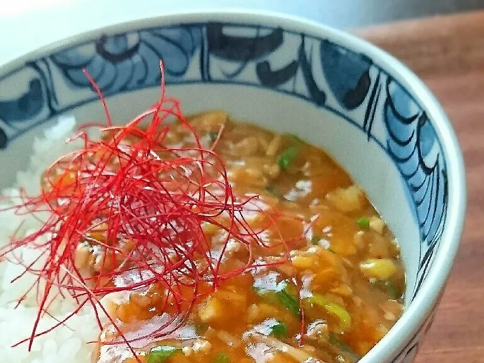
the chopped green onion seen at column 332, row 309 → the mapo tofu sauce seen at column 251, row 311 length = 0.020 m
the red chili thread garnish seen at column 131, row 220 → the spot at column 247, row 157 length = 0.044 m
the spot at column 450, row 244 → the spot at column 315, row 116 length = 0.090 m
sensor-to-chopped green onion seen at column 332, row 309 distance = 0.263 m
distant one of the spot at column 450, row 244, the red chili thread garnish seen at column 131, row 220 = The red chili thread garnish seen at column 131, row 220
the mapo tofu sauce seen at column 251, row 311 depth (from camera) = 0.266 m
the spot at column 247, row 157 camera range = 0.314 m
